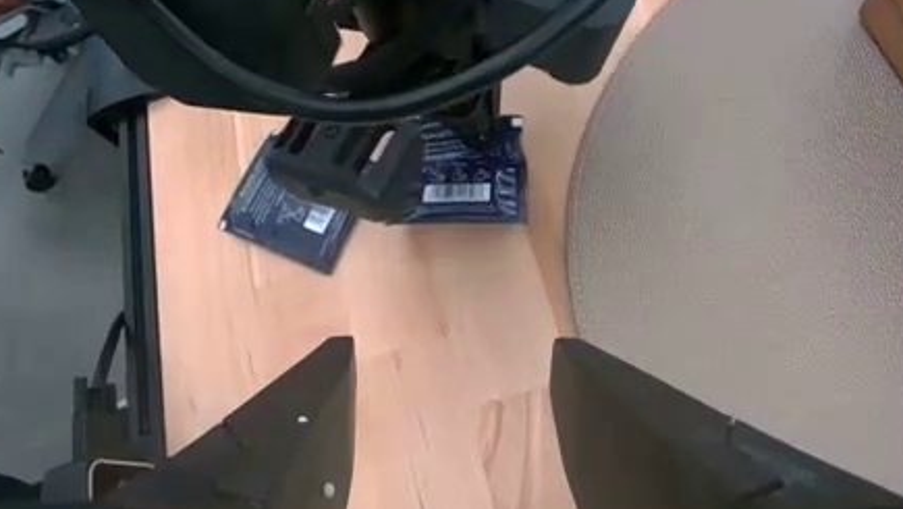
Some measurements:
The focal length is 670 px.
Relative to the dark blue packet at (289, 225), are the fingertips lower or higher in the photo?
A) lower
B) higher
A
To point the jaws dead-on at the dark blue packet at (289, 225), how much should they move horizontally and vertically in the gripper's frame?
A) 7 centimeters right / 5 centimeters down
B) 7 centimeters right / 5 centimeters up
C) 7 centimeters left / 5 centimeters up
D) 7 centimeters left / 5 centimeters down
D
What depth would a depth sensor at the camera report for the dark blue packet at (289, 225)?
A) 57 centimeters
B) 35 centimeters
B
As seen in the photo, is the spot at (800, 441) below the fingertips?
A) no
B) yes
B
